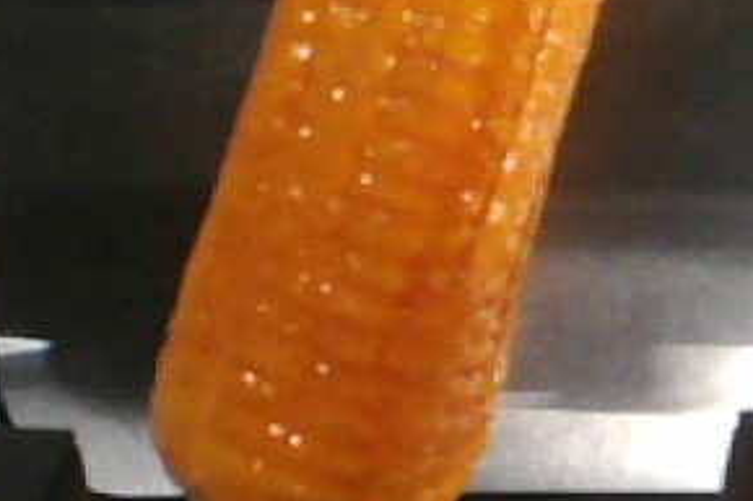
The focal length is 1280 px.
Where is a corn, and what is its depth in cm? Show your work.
Pixel: (333, 362)
Endpoints: (274, 14), (568, 100)
Span in pixels = sqrt((568 - 274)**2 + (100 - 14)**2) = 306 px
Real span ~ 3.4 cm
Distance from the camera = focal length * real span / span in pixels = 1280 * 3.4 / 306 = 14.2 cm
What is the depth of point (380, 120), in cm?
13.7
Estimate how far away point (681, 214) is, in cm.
17.2
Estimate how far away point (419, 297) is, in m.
0.138
